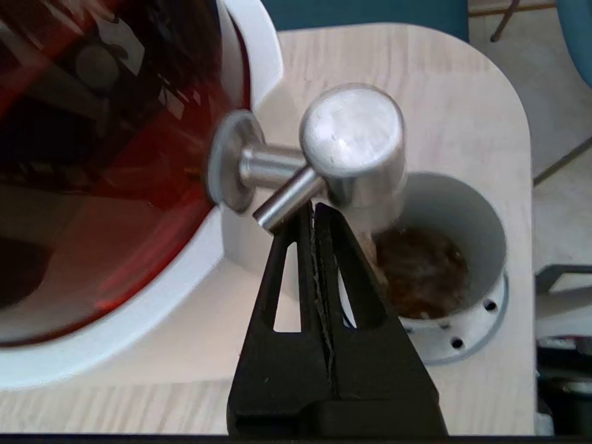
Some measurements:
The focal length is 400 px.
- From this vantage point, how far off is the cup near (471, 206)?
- around 21 centimetres
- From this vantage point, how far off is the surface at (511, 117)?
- around 38 centimetres
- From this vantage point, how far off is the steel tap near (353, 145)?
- around 9 centimetres
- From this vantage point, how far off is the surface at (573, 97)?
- around 109 centimetres
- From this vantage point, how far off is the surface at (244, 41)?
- around 16 centimetres
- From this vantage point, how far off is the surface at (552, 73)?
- around 113 centimetres
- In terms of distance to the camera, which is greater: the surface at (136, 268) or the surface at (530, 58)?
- the surface at (530, 58)
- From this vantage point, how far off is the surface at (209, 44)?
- around 13 centimetres
